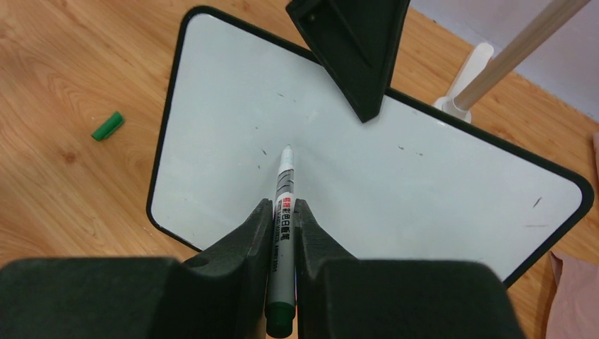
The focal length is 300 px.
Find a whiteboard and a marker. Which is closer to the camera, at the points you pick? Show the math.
Whiteboard: at (421, 190), depth ≈ 20.9 cm
Marker: at (280, 312), depth ≈ 9.1 cm
Depths: 9.1 < 20.9
Closer: marker
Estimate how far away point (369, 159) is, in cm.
21.1
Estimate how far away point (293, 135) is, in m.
0.221
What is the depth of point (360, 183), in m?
0.220
